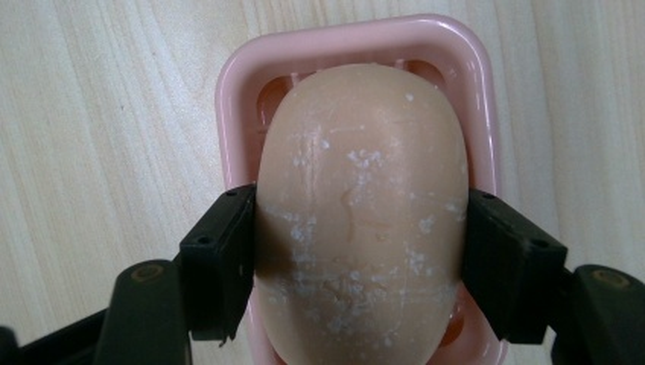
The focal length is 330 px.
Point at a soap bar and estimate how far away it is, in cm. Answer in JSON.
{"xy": [364, 175], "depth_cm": 6.9}
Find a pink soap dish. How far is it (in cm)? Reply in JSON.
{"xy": [426, 44], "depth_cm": 9.6}
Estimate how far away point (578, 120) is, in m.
0.13
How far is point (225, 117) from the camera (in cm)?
9.9
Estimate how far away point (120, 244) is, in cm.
14.1
